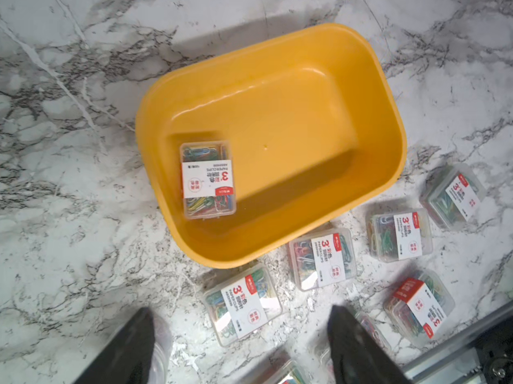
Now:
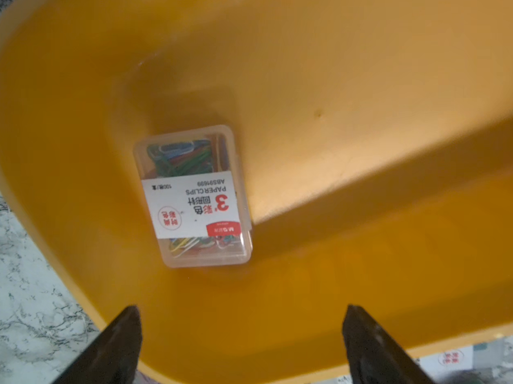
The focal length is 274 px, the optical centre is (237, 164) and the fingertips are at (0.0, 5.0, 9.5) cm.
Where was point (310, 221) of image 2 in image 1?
[262, 201]
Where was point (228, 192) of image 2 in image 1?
[228, 170]
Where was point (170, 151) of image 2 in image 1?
[197, 153]
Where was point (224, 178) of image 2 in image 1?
[227, 163]
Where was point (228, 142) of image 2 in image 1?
[227, 149]
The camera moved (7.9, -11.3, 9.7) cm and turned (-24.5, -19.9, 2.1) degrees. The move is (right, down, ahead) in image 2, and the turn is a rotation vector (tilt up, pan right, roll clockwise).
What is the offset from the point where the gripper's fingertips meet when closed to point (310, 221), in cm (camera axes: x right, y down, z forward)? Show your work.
Same point in image 1: (262, 201)
Lens distortion: small
With the camera's turn undone = (262, 201) rotated by (24.5, 19.9, -2.1) degrees = (369, 74)
Shift in y = 74 − 221 = -147 px
Pixels from centre = 74 − 164 = -90 px
Depth = (focal length × move down − pixels from centre × move ahead) / shift = (274 × (-11.3) − (-90) × 9.7) / (-147) = (-3096.2 − (-873)) / (-147) = -2223.2 / (-147) = 15.1 cm
Right of the camera ≈ 4.0 cm
Down from the camera ≈ 2.9 cm
From the fingertips = (right, down, depth) − fingertips = (4.0, 2.9, 15.1) − (0.0, 5.0, 9.5) = (4.0, -2.1, 5.6) cm
Is that point where the fingertips would close? no
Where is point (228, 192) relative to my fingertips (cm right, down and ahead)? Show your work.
Same point in image 1: (228, 170)
Lens distortion: small
With the camera's turn undone = (228, 170) rotated by (24.5, 19.9, -2.1) degrees = (329, 40)
Shift in y = 40 − 192 = -152 px
Pixels from centre = 40 − 164 = -124 px
Depth = (focal length × move down − pixels from centre × move ahead) / shift = (274 × (-11.3) − (-124) × 9.7) / (-152) = (-3096.2 − (-1202.8)) / (-152) = -1893.4 / (-152) = 12.5 cm
Right of the camera = (x − centre x) × depth / focal length = (228 − 237) × 12.5 / 274 = -0.4 cm
Down from the camera = (y − centre y) × depth / focal length = (192 − 164) × 12.5 / 274 = 1.3 cm
From the fingertips = (right, down, depth) − fingertips = (-0.4, 1.3, 12.5) − (0.0, 5.0, 9.5) = (-0.4, -3.7, 3.0) cm
Is that point where the fingertips would close? no
